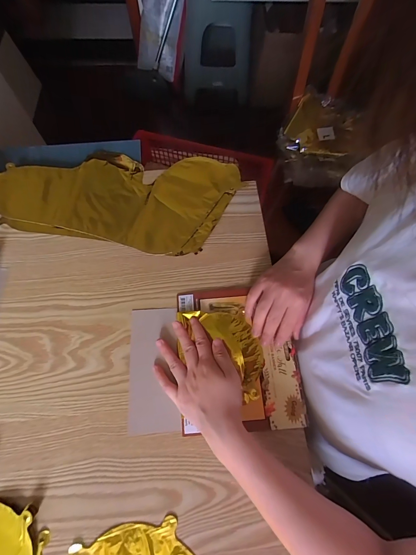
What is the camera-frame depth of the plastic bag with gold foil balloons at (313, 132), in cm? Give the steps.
Opposite edges: (311, 89), (311, 188)
Actual span parallel to the image plane ≈ 29.1 cm
Apparent span = 188 - 89 = 99 px
Focal length ≈ 280 px
Depth = focal length * actual span / apparent span = 280 * 29.1 / 99 = 82.3 cm
